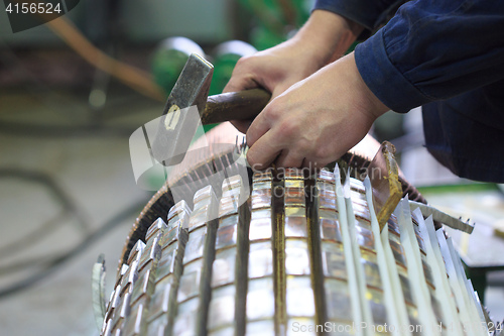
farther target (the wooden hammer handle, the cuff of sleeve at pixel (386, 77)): the wooden hammer handle
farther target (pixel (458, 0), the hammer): the hammer
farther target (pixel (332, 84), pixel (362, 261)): pixel (332, 84)
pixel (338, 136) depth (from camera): 54.9 cm
